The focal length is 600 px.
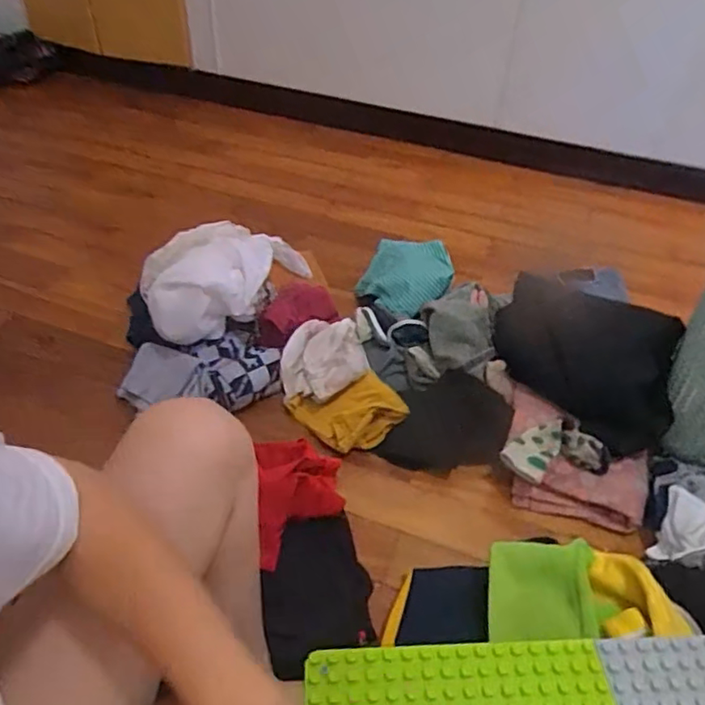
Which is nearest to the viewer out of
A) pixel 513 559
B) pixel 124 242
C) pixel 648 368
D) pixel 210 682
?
pixel 210 682

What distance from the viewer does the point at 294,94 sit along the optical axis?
75.53 inches

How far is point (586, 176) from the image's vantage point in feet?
5.527

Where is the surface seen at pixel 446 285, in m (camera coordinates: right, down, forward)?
(0.190, -0.134, 1.219)

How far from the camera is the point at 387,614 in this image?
82.9 centimetres

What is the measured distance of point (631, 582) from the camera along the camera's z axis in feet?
2.331

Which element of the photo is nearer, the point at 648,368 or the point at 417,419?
the point at 648,368

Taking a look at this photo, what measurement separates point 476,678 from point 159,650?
26.4 centimetres

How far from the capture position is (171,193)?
62.91 inches

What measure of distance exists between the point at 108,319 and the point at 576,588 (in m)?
1.014

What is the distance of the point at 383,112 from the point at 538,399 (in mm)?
1129

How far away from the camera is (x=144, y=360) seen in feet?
3.604

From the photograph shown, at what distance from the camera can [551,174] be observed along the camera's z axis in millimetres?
1702

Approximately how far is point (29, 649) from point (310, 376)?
0.668 m

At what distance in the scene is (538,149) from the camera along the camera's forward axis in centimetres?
172.9

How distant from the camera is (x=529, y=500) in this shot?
96.8 centimetres

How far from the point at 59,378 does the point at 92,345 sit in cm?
9.5

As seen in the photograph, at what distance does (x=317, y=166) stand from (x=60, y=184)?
0.705m

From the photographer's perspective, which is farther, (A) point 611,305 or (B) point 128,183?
(B) point 128,183

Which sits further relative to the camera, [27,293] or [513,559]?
[27,293]

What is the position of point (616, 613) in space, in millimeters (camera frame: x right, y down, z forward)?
(293, 290, 672)

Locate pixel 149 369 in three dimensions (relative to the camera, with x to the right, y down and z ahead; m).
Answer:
(-0.363, 0.030, 1.083)

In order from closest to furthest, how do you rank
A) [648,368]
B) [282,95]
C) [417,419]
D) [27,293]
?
[648,368] → [417,419] → [27,293] → [282,95]
